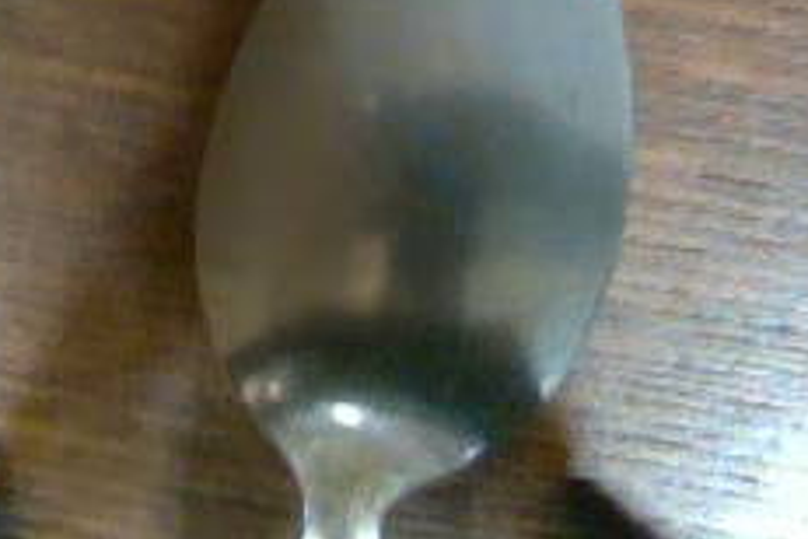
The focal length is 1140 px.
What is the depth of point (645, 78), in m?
0.085
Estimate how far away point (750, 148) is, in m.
0.086
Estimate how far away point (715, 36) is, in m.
0.083
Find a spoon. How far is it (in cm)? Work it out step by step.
Location: (414, 169)
Edge pixels: (201, 292), (603, 292)
Apparent size = 603 - 201 = 402 px
Real size ≈ 2.8 cm
Depth = focal length × real size / apparent size = 1140 × 2.8 / 402 = 7.9 cm
